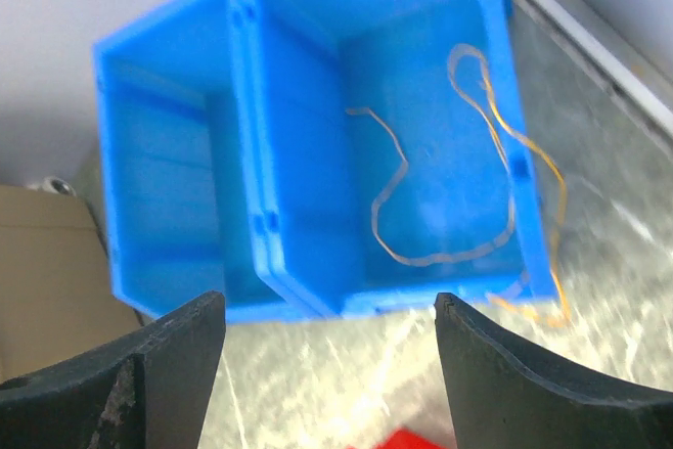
Is the claim 'the tan case at (3, 239) is not on the left side of the photo' correct? Answer in JSON.
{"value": "no"}
Would the tan case at (3, 239) get closer to the centre if the camera's view shifted left? Answer in JSON.
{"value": "yes"}
